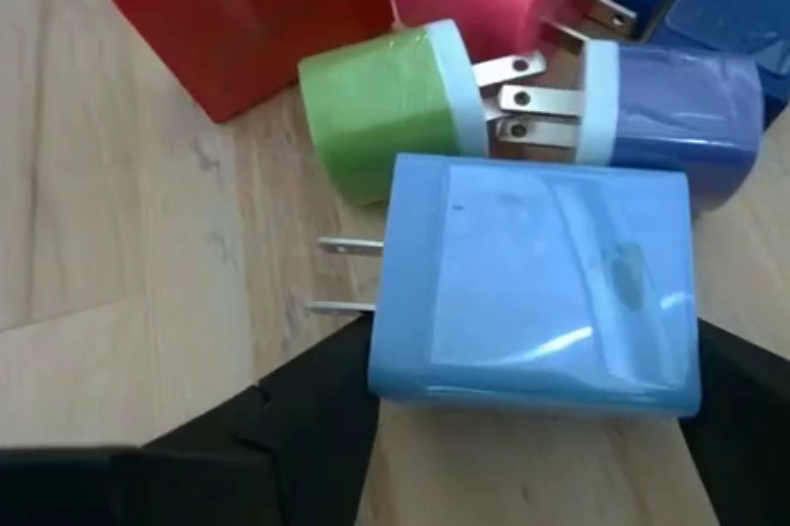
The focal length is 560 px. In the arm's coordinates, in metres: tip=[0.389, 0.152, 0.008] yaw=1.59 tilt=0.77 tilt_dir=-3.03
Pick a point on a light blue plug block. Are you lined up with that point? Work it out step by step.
Light blue plug block: at (535, 281)
Spot straight below the gripper: (522, 337)
Gap right in the picture ≈ 0.002 m
Gap up in the picture ≈ 0.004 m
Picture right, in the arm's axes = (cos(yaw), sin(yaw)) = (cos(1.59), sin(1.59)) = (-0.019, 1.000)
Picture up, in the arm's axes = (-sin(yaw), cos(yaw)) = (-1.000, -0.019)
Move = gap right × picture right + gap up × picture up = 0.002 × (-0.019, 1.000) + 0.004 × (-1.000, -0.019) = (-0.004, 0.002) m
Goal = tip + move = (0.389, 0.152) + (-0.004, 0.002) = (0.385, 0.154) m
Length of the move = √((-0.004)² + 0.002²) = 0.004 m
Lined up (within 0.02 m)? 0.004 < 0.02, so yes
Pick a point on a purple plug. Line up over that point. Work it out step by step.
Purple plug: at (681, 103)
Spot straight below the gripper: (522, 337)
Gap right in the picture ≈ 0.031 m
Gap up in the picture ≈ 0.038 m
Picture right, in the arm's axes = (cos(yaw), sin(yaw)) = (cos(1.59), sin(1.59)) = (-0.019, 1.000)
Picture up, in the arm's axes = (-sin(yaw), cos(yaw)) = (-1.000, -0.019)
Move = gap right × picture right + gap up × picture up = 0.031 × (-0.019, 1.000) + 0.038 × (-1.000, -0.019) = (-0.039, 0.030) m
Goal = tip + move = (0.389, 0.152) + (-0.039, 0.030) = (0.350, 0.182) m
Length of the move = √((-0.039)² + 0.030²) = 0.049 m
Already lined up (within 0.02 m)? 0.049 ≥ 0.02, so no
